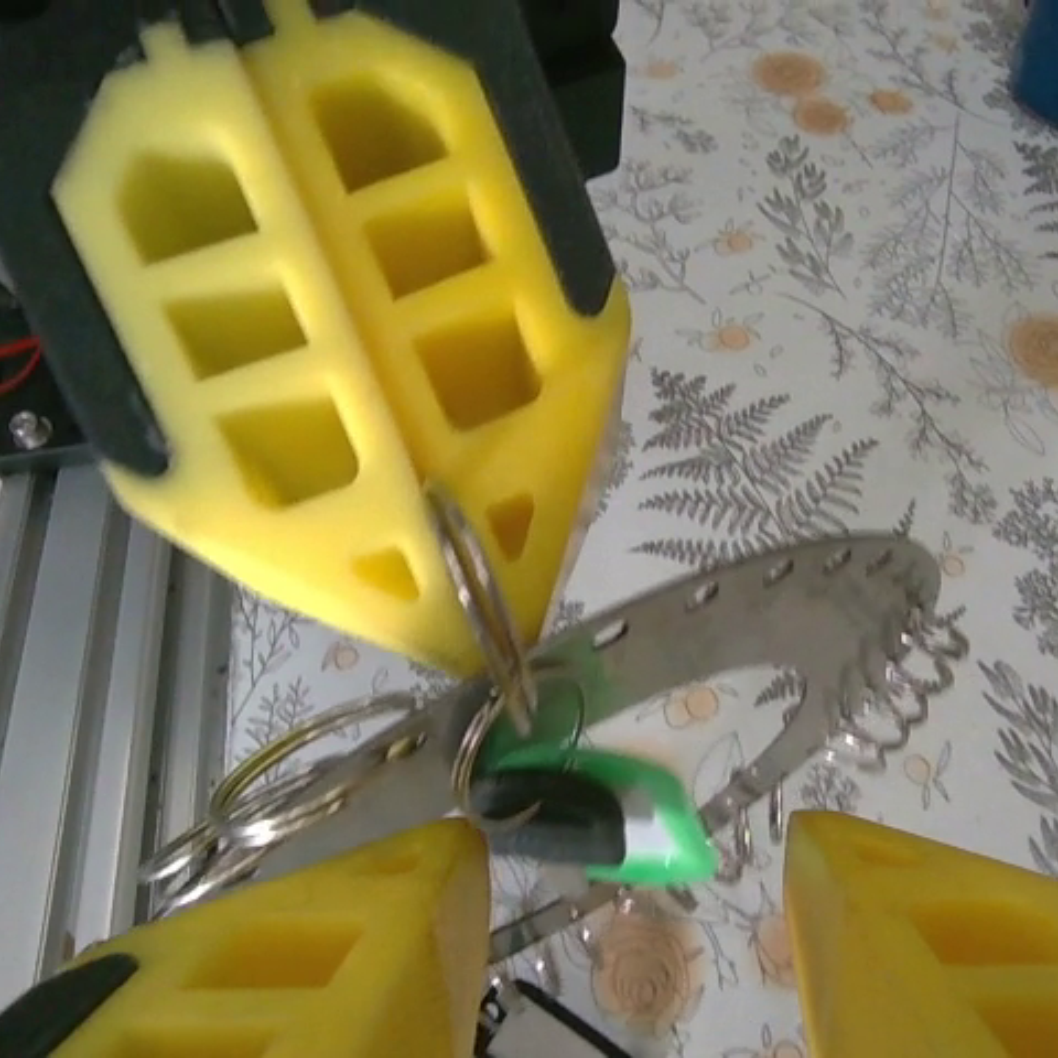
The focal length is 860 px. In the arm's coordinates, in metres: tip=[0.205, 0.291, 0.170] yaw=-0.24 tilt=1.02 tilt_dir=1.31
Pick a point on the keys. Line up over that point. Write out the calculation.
Keys: pixel (611, 823)
Spot straight below the gripper: (637, 874)
Error right in the picture ≈ -0.002 m
Error up in the picture ≈ 0.006 m
Picture right, in the arm's axes = (cos(yaw), sin(yaw)) = (cos(-0.24), sin(-0.24)) = (0.971, -0.238)
Picture up, in the arm's axes = (-sin(yaw), cos(yaw)) = (0.238, 0.971)
Move = error right × picture right + error up × picture up = -0.002 × (0.971, -0.238) + 0.006 × (0.238, 0.971) = (-0.001, 0.006) m
New position = tip + move = (0.205, 0.291) + (-0.001, 0.006) = (0.204, 0.297) m
Length of the move = √((-0.001)² + 0.006²) = 0.006 m
Already lined up (within 0.02 m)? 0.006 < 0.02, so yes
